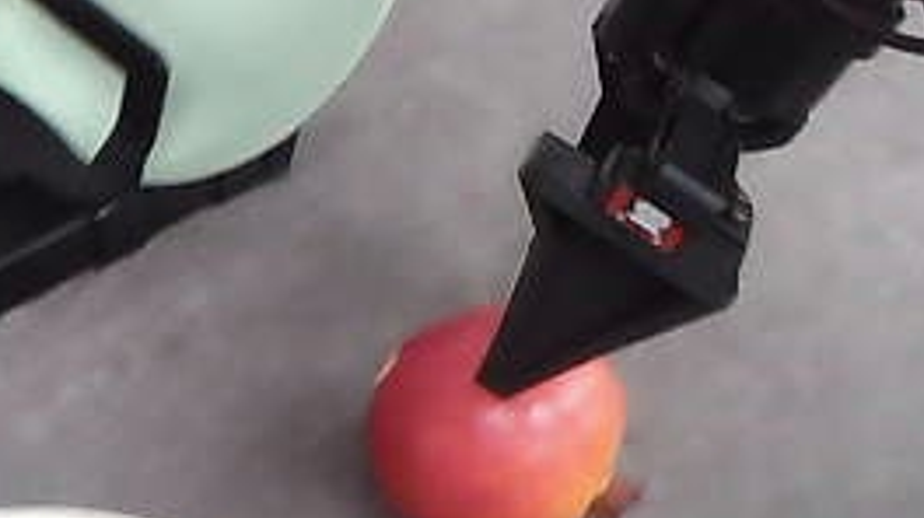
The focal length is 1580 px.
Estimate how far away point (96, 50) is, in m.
0.557
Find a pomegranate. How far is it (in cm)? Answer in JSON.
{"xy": [495, 477], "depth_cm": 48.7}
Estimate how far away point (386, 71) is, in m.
0.693
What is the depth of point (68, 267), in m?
0.566
